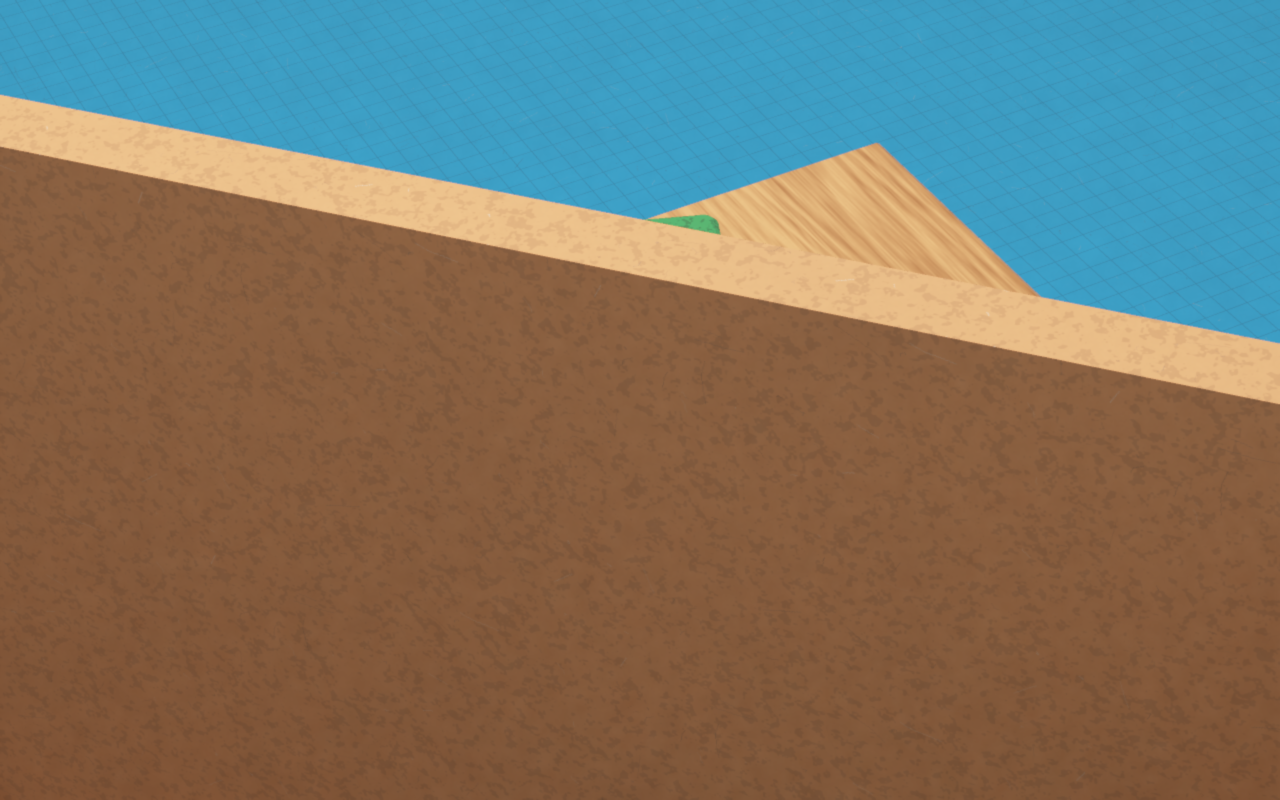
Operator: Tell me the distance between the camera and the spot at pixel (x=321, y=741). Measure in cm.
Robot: The depth of the spot at pixel (x=321, y=741) is 36.9 centimetres.
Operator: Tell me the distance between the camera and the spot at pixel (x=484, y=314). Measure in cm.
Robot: The depth of the spot at pixel (x=484, y=314) is 30.6 centimetres.
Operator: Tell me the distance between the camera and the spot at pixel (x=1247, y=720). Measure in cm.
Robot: The depth of the spot at pixel (x=1247, y=720) is 30.1 centimetres.
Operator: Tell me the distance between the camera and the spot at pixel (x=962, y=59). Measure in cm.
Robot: The depth of the spot at pixel (x=962, y=59) is 203.9 centimetres.
